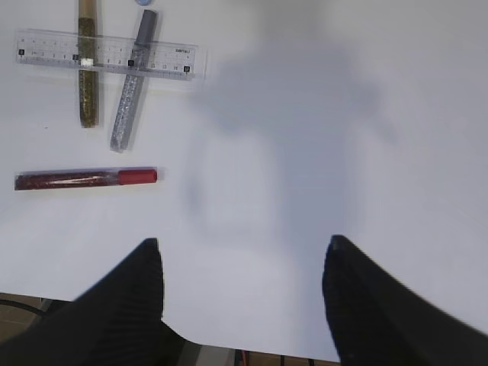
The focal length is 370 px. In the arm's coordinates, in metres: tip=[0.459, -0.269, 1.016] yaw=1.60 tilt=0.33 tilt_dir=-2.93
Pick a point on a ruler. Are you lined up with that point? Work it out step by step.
Ruler: pixel (171, 61)
Going straight down, the gripper lands at: (252, 171)
Gap right in the image ≈ -0.074 m
Gap up in the image ≈ 0.101 m
Image right, in the arm's axes = (cos(yaw), sin(yaw)) = (cos(1.60), sin(1.60)) = (-0.029, 1.000)
Image up, in the arm's axes = (-sin(yaw), cos(yaw)) = (-1.000, -0.029)
Move = gap right · image right + gap up · image up = -0.074 · (-0.029, 1.000) + 0.101 · (-1.000, -0.029) = (-0.099, -0.077) m
New position = tip + move = (0.459, -0.269) + (-0.099, -0.077) = (0.360, -0.346) m
Length of the move = √((-0.099)² + (-0.077)²) = 0.125 m
Lined up (within 0.02 m)? 0.125 ≥ 0.02, so no
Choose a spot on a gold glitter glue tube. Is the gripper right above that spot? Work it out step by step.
Gold glitter glue tube: pixel (87, 13)
Going straight down, the gripper lands at: (252, 171)
Gap right in the image ≈ -0.150 m
Gap up in the image ≈ 0.143 m
Image right, in the arm's axes = (cos(yaw), sin(yaw)) = (cos(1.60), sin(1.60)) = (-0.029, 1.000)
Image up, in the arm's axes = (-sin(yaw), cos(yaw)) = (-1.000, -0.029)
Move = gap right · image right + gap up · image up = -0.150 · (-0.029, 1.000) + 0.143 · (-1.000, -0.029) = (-0.139, -0.154) m
New position = tip + move = (0.459, -0.269) + (-0.139, -0.154) = (0.320, -0.423) m
Length of the move = √((-0.139)² + (-0.154)²) = 0.207 m
Lined up (within 0.02 m)? 0.207 ≥ 0.02, so no
